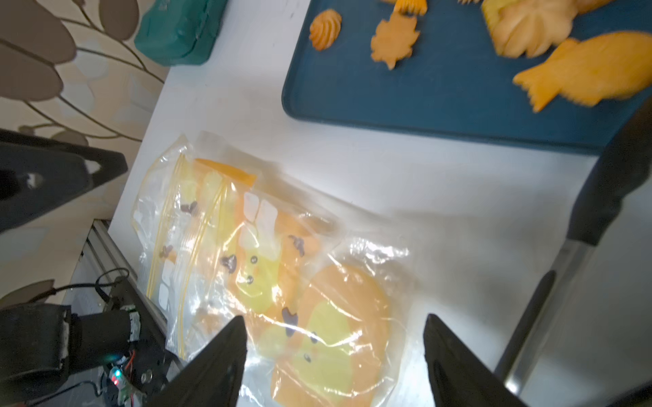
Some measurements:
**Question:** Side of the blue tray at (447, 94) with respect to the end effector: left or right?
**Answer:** Right

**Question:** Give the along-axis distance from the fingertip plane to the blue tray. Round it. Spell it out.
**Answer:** Fourteen centimetres

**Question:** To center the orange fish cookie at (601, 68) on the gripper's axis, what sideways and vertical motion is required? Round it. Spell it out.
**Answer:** Right: sixteen centimetres, up: nine centimetres

